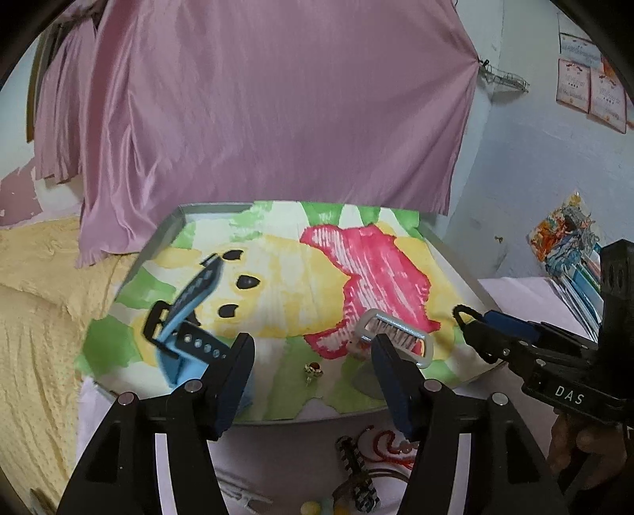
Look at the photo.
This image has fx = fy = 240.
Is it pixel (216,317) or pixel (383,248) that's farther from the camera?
pixel (383,248)
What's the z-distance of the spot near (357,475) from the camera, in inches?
about 4 inches
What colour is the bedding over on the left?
Pale yellow or gold
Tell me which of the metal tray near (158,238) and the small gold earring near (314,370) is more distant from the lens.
the metal tray
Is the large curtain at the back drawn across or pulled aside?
The large curtain is drawn across the back of the scene.
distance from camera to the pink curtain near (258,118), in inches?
about 27 inches
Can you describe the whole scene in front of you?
You are facing a tray with a painted yellow bear in a red top, set on a pale surface with a few small items on and around it, including a blue strapped object and a grey clip-like one. A pink curtain hangs behind it, with yellow bedding to the left and papers on the wall to the right. Black gripper fingers reach in from the bottom, and another black gripper marked DAIMON or similar is held by a hand at the right.
